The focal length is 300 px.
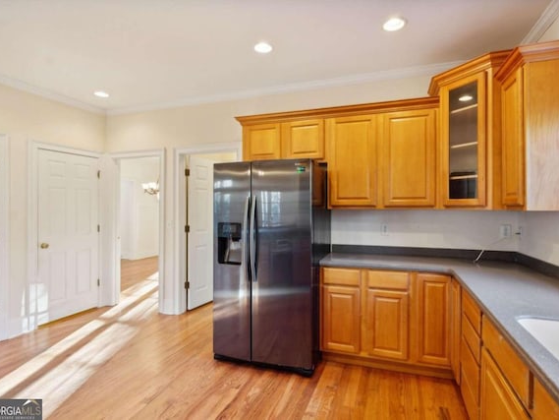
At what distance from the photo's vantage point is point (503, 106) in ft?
6.51

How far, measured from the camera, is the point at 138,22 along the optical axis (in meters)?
2.18

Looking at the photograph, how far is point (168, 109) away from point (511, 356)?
4010 millimetres

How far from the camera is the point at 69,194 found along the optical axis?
375cm

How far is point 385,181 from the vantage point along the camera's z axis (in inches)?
101

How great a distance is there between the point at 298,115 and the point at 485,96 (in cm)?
150

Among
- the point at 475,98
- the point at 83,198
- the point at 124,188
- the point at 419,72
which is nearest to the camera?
the point at 475,98

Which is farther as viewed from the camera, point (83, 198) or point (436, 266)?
point (83, 198)

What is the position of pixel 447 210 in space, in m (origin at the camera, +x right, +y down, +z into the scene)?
(1.49, 0.00, 2.59)

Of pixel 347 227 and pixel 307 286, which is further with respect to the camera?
pixel 347 227

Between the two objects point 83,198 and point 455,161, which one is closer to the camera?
point 455,161

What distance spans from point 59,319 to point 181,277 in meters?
1.43

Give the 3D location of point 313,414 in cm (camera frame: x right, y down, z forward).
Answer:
(23, 133, 194)

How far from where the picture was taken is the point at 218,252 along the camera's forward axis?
2.68 meters

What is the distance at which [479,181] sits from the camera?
211 cm

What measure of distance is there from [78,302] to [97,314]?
0.93ft

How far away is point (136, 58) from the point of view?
2.71 meters

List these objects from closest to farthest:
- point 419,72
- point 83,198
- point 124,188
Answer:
1. point 419,72
2. point 83,198
3. point 124,188

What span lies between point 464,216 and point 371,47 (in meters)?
1.67

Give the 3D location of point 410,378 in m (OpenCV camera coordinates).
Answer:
(1.04, 1.33, 2.33)

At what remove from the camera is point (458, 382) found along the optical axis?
81.1 inches

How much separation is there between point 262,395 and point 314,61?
9.00ft

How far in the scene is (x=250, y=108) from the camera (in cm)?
345
